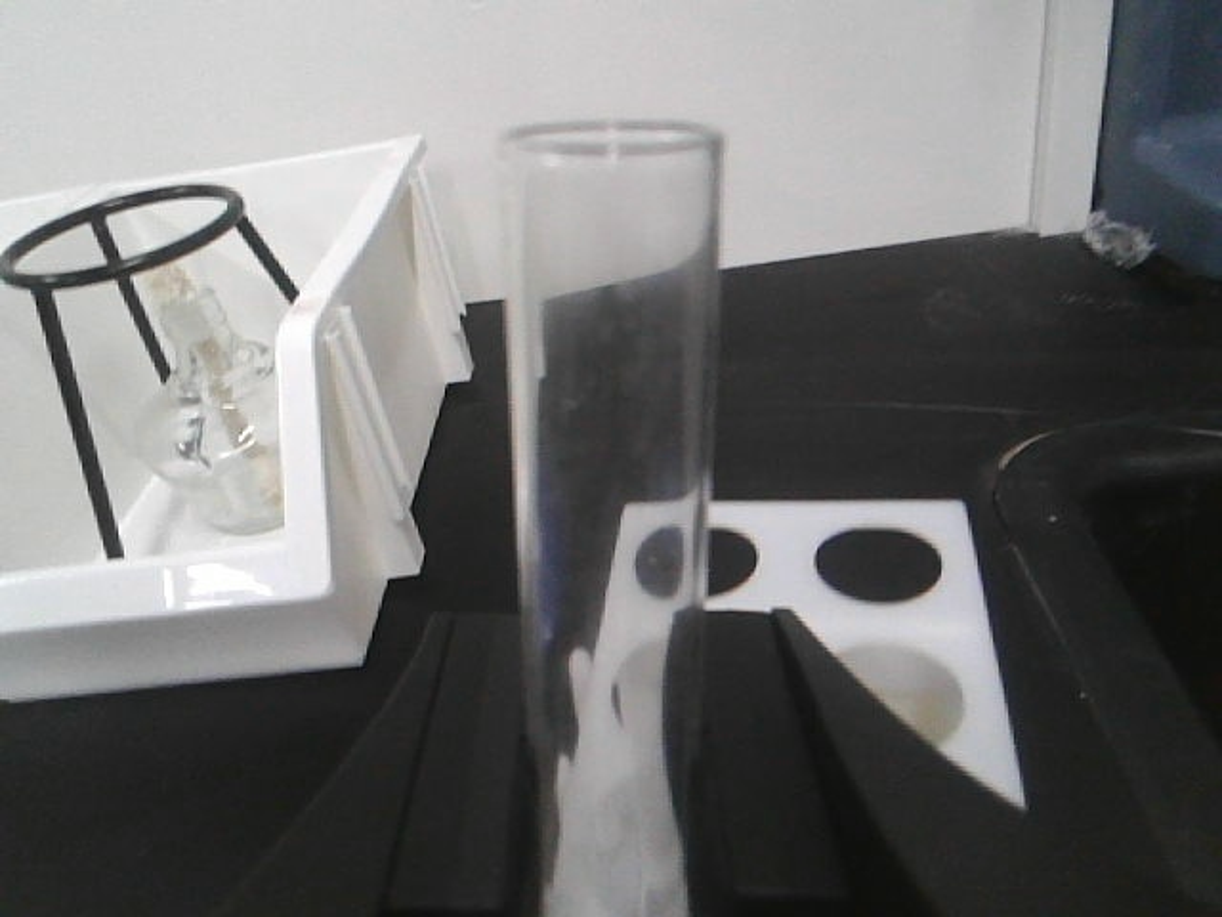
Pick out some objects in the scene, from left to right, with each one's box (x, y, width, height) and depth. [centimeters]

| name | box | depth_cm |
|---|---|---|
| white plastic box | [0, 138, 472, 561] | 31.8 |
| clear glass flask | [134, 266, 149, 269] | 33.7 |
| white plate with holes | [706, 501, 319, 305] | 30.2 |
| crumpled clear plastic | [1083, 210, 74, 59] | 45.8 |

